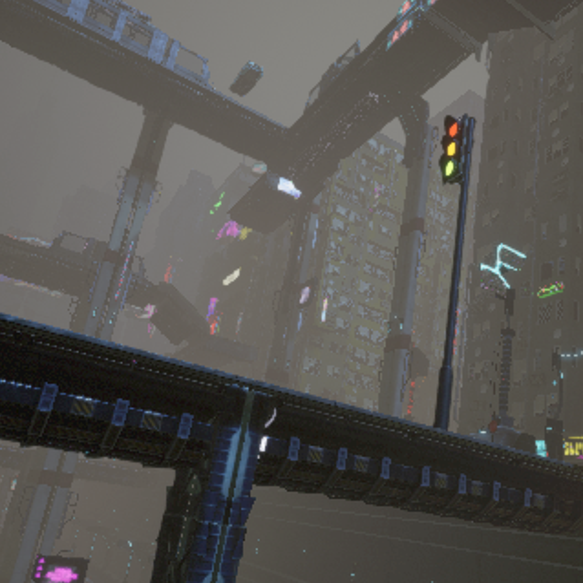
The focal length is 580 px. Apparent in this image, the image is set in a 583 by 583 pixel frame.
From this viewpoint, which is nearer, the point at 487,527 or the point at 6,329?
the point at 6,329

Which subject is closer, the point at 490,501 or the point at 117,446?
the point at 117,446

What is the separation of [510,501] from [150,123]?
158 feet

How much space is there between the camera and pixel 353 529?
29628 millimetres

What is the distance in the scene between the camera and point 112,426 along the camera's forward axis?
12.0 meters

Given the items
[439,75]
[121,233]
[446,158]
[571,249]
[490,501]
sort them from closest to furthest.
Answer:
[490,501] < [446,158] < [571,249] < [439,75] < [121,233]

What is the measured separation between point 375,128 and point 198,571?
144 ft

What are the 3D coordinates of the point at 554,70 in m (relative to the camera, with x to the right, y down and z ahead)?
(19.39, -16.08, 42.38)

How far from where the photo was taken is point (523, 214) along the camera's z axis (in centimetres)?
4243

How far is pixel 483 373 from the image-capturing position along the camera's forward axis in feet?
127

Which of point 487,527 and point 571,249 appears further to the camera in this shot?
point 571,249

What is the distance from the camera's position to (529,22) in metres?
34.6

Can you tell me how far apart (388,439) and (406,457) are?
99 centimetres

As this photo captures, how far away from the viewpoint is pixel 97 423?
40.0 ft

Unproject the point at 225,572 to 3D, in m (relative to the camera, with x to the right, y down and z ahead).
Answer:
(-1.36, 6.00, 12.19)

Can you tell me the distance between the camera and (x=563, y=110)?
4027 cm

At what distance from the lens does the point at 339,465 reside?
13902 millimetres

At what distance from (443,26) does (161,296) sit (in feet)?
132

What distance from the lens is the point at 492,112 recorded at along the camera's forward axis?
47.7 m

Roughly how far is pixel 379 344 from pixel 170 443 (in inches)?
2514

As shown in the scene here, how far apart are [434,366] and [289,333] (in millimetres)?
27639

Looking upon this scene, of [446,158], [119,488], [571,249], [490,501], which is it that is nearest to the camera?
[490,501]

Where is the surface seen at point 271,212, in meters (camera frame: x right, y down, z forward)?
(-1.86, -8.53, 67.10)
